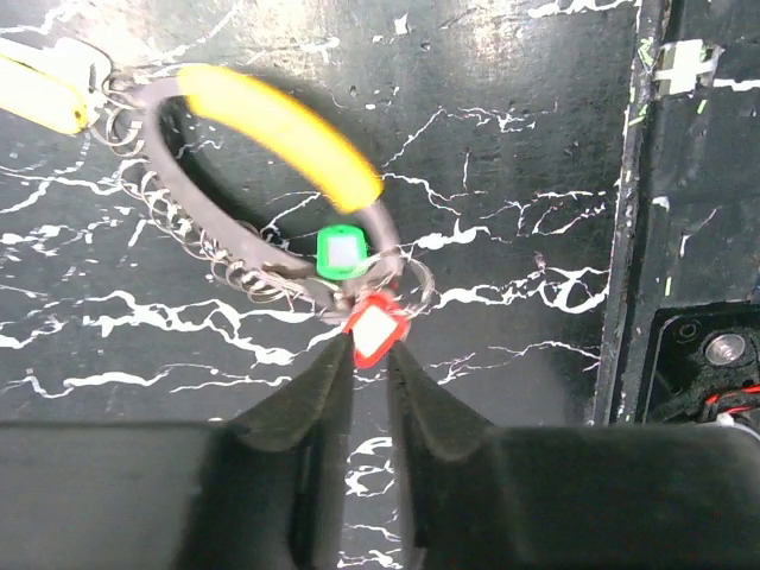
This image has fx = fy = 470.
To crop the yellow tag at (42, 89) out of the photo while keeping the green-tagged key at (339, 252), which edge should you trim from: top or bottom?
top
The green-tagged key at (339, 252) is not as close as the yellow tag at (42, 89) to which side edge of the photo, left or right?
left
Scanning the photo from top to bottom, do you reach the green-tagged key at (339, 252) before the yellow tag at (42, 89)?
no
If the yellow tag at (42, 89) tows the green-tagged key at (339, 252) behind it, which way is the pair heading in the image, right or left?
left
